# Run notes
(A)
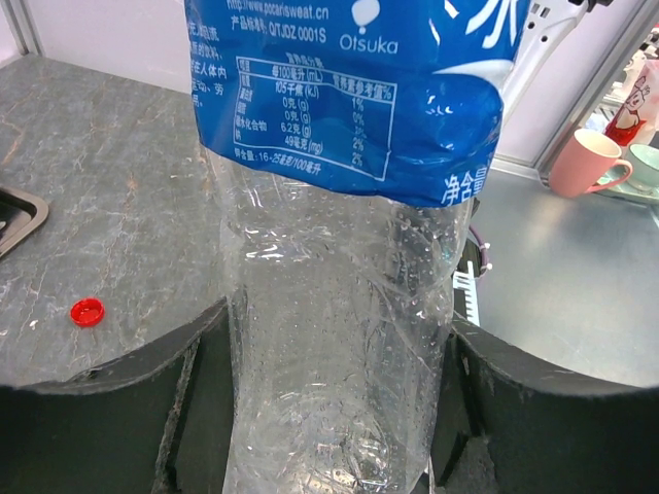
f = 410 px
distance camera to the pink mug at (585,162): 69 cm
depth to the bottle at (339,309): 10 cm
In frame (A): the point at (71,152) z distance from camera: 58 cm
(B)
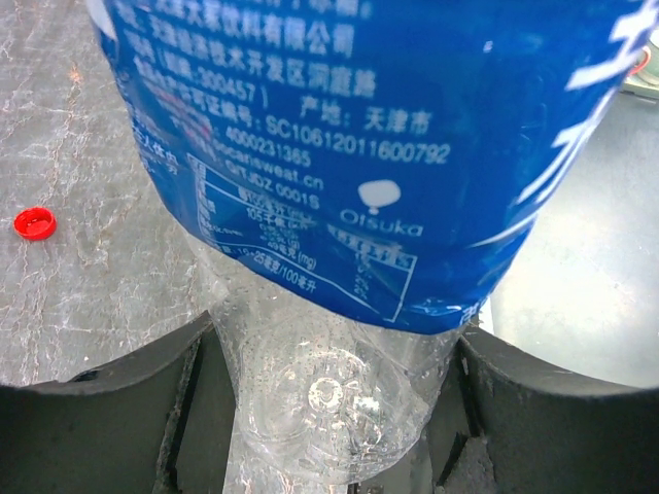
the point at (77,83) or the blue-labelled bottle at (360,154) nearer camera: the blue-labelled bottle at (360,154)
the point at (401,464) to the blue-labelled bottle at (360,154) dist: 33 cm
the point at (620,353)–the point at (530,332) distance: 10 cm
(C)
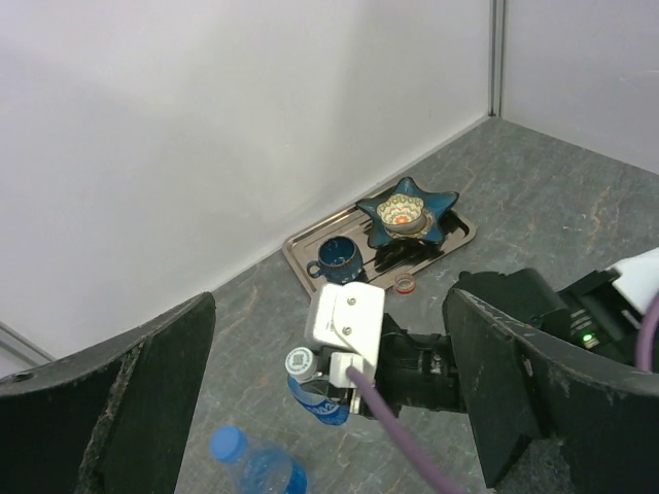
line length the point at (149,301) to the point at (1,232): 28 cm
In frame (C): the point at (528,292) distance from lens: 23 cm
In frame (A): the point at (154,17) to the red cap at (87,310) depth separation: 28 cm
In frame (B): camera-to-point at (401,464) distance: 32 cm
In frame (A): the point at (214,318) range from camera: 11 cm
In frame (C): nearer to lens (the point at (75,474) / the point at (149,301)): the point at (75,474)
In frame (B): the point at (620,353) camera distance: 42 cm
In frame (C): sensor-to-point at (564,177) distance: 84 cm
